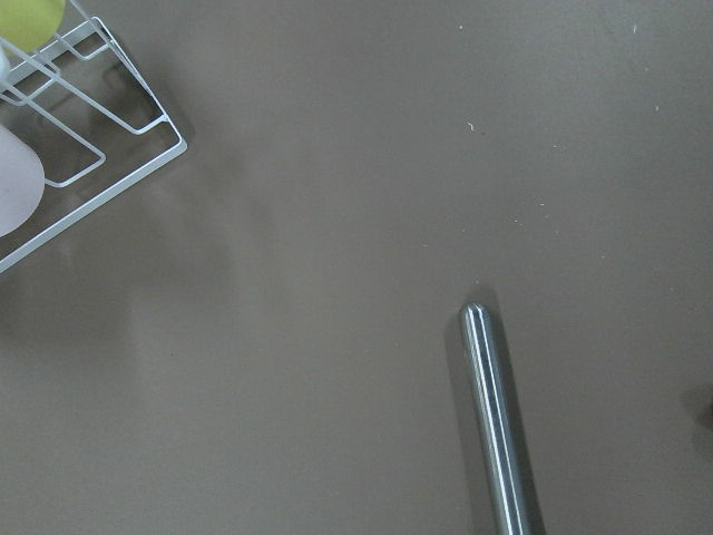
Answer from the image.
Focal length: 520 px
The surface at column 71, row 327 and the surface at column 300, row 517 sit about 8.9 inches from each other.
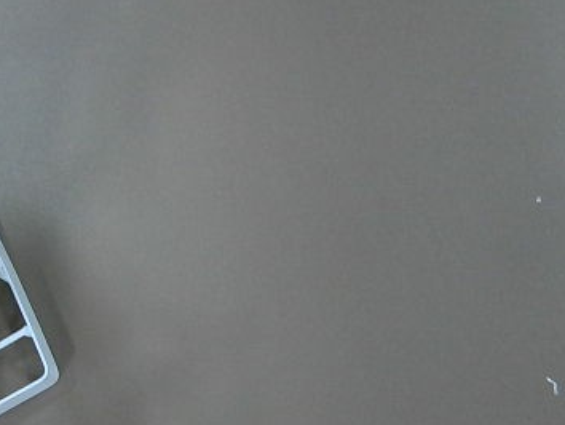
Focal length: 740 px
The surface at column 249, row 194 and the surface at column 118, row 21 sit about 5.3 inches from each other.
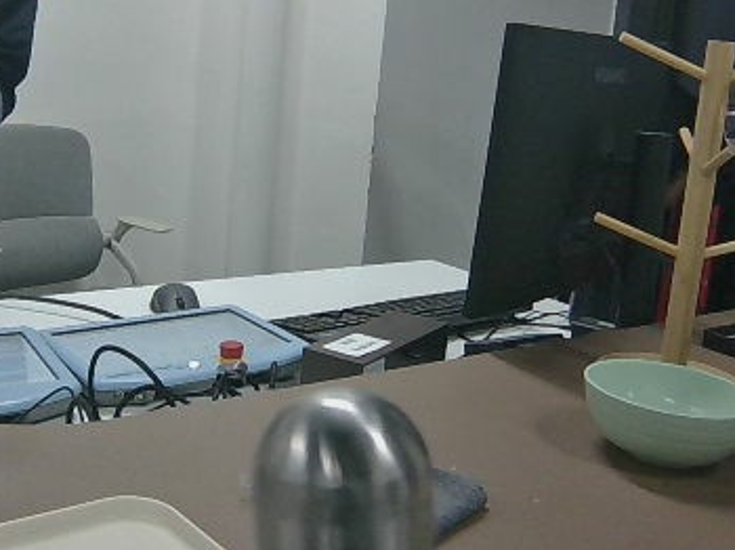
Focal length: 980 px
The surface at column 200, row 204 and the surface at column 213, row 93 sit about 13.8 inches from each other.
